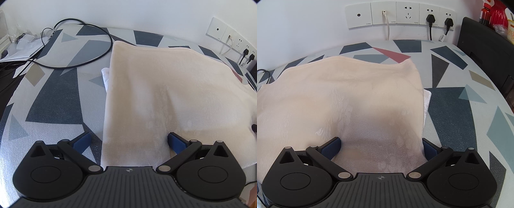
Comparing the patterned table at pixel (53, 102) and the surface at (72, 23), the smaller distance from the camera belongs to the patterned table at pixel (53, 102).
In this image, the depth of the surface at (136, 155) is roughly 0.134 meters.
Seen from the camera, the surface at (64, 54) lies at a depth of 0.254 meters.
